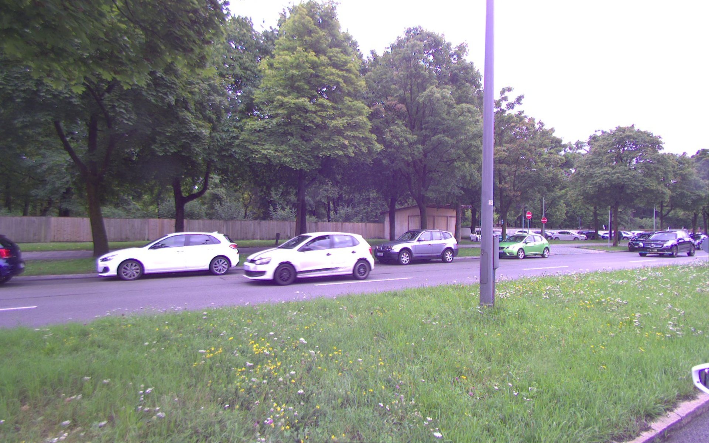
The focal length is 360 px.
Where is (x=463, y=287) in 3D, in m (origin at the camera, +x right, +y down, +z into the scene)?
(2.09, 1.18, 7.13)

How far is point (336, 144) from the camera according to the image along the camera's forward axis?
1516cm

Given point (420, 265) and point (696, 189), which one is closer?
point (420, 265)

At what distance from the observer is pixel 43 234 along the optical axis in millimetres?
26385

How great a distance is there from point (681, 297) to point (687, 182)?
4132 cm

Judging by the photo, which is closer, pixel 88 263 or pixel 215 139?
pixel 88 263

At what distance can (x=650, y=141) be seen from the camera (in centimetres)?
3247

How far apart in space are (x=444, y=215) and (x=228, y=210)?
22.3 metres

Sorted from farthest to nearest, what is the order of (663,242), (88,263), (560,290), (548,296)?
(663,242) → (88,263) → (560,290) → (548,296)

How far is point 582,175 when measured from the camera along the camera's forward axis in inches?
1362

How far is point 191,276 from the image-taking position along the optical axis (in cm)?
1149

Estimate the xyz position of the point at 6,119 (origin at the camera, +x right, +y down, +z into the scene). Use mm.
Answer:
(-10762, -3104, 11170)

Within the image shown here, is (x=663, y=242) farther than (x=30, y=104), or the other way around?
(x=663, y=242)

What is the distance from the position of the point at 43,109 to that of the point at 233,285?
23.8ft

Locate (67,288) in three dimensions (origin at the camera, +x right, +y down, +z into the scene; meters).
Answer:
(-7.01, 1.50, 8.78)

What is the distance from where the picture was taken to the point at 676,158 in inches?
1477

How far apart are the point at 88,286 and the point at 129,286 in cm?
100

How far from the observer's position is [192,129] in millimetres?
12111

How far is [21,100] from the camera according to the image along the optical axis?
9.86 m

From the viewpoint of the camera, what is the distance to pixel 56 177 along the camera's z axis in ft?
92.9

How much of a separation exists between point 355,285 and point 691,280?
26.1ft

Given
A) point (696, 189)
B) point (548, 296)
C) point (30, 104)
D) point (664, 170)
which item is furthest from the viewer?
point (696, 189)

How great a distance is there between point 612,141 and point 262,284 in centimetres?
3625
